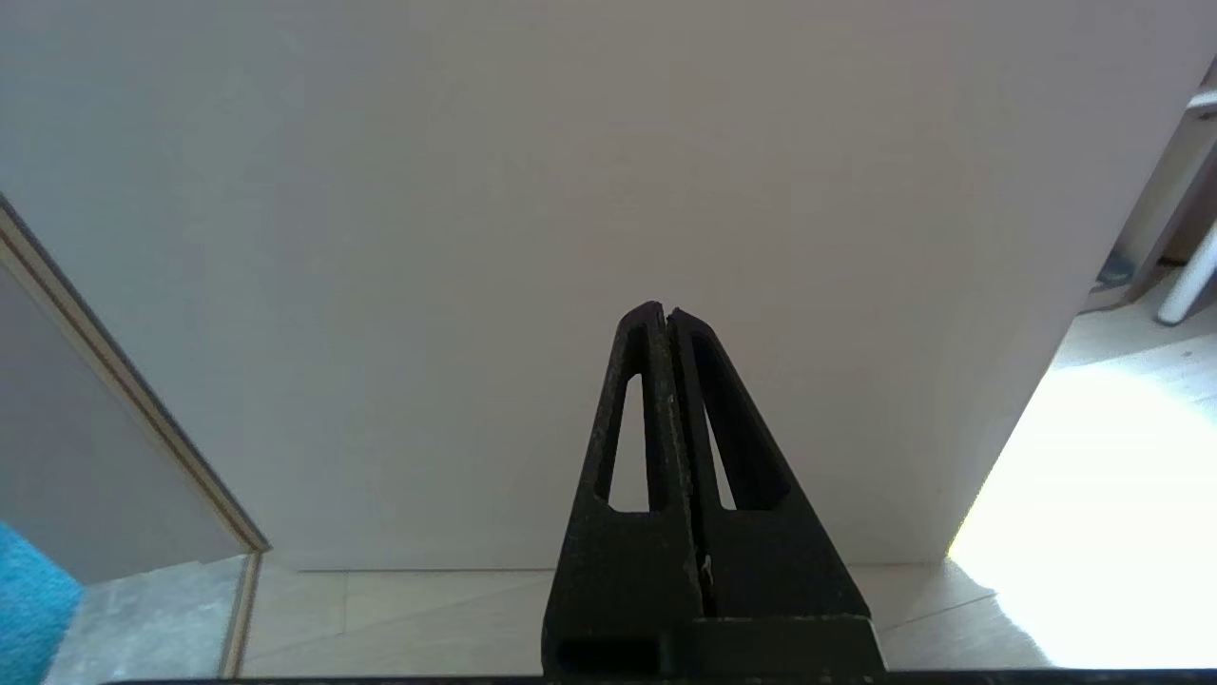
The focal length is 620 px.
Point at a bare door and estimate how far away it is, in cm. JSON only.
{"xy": [609, 189], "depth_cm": 48.3}
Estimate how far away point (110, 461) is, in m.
0.73
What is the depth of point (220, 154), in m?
0.47
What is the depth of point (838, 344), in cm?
58.4
